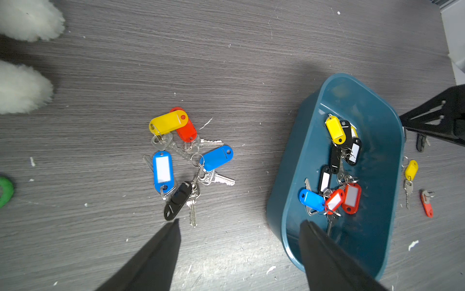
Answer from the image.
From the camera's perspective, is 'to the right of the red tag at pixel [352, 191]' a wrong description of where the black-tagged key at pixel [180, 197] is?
yes

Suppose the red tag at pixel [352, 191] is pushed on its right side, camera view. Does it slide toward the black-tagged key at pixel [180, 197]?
yes

